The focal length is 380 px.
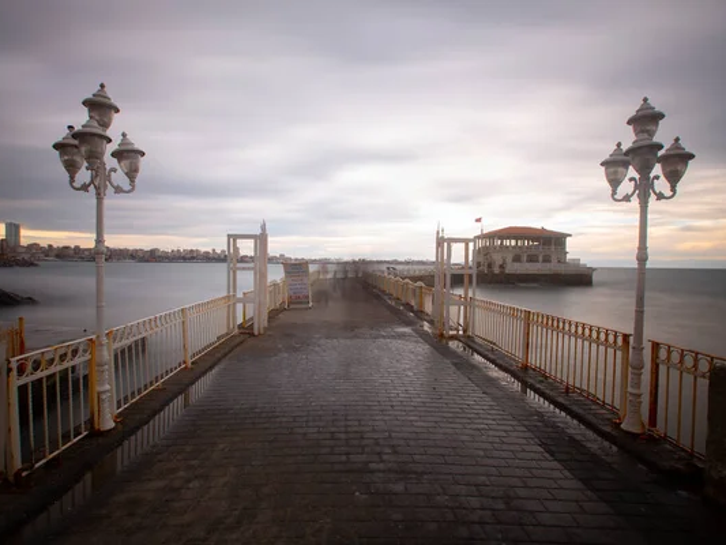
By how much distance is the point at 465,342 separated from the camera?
897 centimetres

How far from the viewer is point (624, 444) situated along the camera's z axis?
161 inches

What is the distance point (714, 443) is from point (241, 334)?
8843 millimetres

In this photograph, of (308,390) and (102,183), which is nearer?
(102,183)

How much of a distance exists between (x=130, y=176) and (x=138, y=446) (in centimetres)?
331

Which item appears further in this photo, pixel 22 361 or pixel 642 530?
pixel 22 361

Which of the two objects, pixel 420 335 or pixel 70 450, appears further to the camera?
pixel 420 335

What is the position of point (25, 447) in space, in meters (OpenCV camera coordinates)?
(-6.27, 3.26, 6.84)

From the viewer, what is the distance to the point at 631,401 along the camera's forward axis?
430cm

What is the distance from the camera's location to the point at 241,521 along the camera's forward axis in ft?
9.24

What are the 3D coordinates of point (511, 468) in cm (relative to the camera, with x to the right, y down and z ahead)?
(141, 187, 366)

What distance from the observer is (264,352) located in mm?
8051

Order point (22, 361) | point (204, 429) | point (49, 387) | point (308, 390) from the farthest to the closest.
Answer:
1. point (49, 387)
2. point (308, 390)
3. point (204, 429)
4. point (22, 361)

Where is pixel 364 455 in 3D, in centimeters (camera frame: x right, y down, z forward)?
(1, 184, 380)

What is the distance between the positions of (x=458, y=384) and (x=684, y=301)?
59.6 m

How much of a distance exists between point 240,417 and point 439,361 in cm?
413

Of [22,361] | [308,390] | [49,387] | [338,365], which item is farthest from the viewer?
[49,387]

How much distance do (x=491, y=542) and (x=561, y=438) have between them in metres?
2.10

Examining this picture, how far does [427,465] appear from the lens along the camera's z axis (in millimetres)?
3655

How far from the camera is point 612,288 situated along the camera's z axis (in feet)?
241

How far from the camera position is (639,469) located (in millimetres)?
3709

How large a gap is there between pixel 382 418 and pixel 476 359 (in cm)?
368

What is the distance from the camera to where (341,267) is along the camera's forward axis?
52898 millimetres
